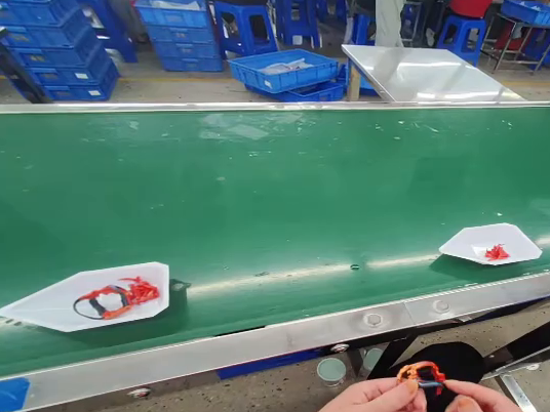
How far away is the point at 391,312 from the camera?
0.300 meters

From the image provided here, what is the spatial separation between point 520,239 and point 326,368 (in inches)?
25.57

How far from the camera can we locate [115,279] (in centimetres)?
38.3

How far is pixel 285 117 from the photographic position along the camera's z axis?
0.726m

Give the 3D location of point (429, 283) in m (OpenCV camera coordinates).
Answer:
(0.176, 0.117, 0.336)

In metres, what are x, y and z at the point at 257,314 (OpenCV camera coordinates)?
(-0.021, 0.149, 0.336)

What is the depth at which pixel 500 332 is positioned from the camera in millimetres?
870

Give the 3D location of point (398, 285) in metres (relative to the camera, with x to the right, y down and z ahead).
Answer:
(0.137, 0.119, 0.337)

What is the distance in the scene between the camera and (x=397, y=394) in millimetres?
210

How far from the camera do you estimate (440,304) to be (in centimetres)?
29.7

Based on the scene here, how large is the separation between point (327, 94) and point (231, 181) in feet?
7.304

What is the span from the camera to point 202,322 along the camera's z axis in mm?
344

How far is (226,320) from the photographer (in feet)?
1.107

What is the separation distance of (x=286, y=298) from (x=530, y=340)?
0.396 meters

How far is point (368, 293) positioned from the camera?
332 mm

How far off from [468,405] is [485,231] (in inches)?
11.06
